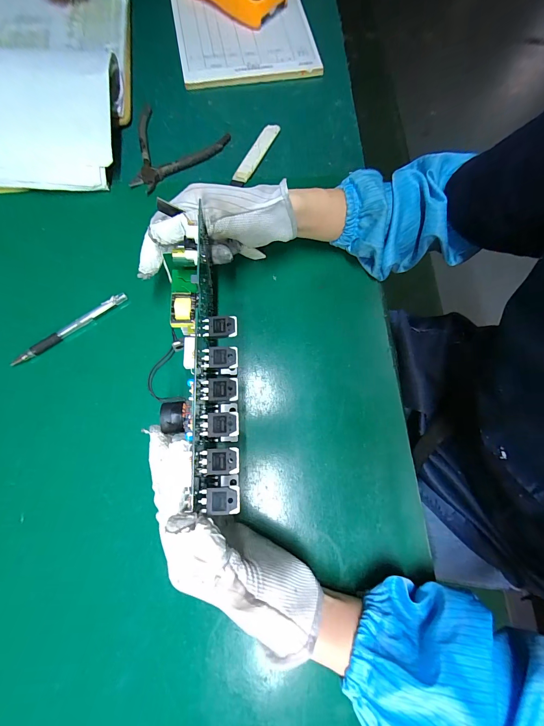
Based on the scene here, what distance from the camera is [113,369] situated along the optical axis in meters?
0.324

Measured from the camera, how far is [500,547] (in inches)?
13.57

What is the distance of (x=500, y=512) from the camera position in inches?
13.24

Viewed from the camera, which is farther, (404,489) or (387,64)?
(387,64)

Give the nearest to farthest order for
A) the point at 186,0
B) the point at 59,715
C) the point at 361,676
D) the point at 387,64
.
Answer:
the point at 361,676, the point at 59,715, the point at 186,0, the point at 387,64

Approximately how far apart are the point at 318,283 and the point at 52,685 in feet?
1.448

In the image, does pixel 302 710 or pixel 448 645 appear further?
pixel 302 710

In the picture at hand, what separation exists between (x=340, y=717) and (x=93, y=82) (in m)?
0.723

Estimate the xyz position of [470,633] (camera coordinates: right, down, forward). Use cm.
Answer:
(13.8, 18.7, 20.6)

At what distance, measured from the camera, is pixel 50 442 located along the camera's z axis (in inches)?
11.74

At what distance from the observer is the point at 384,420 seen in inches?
12.25

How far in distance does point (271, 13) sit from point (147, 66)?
0.214m

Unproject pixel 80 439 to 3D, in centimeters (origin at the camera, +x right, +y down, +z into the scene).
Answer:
(-19.3, 7.7, 30.0)

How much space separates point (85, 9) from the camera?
1.678ft

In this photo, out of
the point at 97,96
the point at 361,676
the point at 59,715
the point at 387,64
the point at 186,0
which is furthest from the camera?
the point at 387,64

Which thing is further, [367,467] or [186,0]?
[186,0]

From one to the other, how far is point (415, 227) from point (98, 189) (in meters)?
0.395

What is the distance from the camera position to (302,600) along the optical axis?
0.211 meters

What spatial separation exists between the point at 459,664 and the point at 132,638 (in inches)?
9.81

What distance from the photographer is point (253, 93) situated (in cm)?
45.5

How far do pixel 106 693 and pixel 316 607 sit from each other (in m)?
0.193

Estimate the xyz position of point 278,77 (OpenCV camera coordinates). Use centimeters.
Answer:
(1.0, -44.0, 45.9)

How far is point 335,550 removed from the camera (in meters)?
0.275
